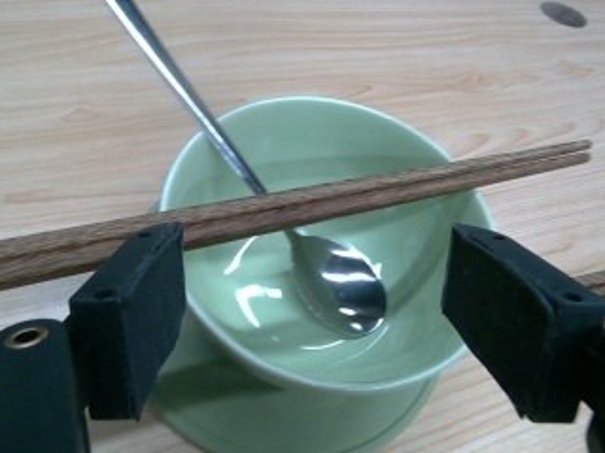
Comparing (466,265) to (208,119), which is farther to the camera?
(208,119)

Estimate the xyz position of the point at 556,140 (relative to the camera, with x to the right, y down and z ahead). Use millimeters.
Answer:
(188, -64, 317)

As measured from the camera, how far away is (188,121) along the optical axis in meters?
0.25

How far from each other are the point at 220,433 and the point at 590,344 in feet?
0.43

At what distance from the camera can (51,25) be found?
0.906ft

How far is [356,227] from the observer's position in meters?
0.21

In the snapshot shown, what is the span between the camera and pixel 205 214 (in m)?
0.11

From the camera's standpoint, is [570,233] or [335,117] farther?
[570,233]

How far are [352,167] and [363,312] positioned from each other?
0.07 meters

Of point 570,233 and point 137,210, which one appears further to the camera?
point 570,233

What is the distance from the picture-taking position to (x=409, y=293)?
18.5 cm

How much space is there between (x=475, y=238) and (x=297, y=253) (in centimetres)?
9.3

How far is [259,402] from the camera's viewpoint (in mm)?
165

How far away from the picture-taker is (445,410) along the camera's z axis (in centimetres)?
18.6

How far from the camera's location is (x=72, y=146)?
222 millimetres

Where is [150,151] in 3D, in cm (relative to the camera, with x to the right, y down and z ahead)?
(-8.9, -4.3, 23.2)

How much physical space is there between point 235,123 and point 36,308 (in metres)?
0.12

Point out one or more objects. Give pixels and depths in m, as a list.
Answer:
- pale green bowl [375,144]: 0.186 m
- metal spoon [335,284]: 0.171 m
- matching green saucer [290,419]: 0.164 m
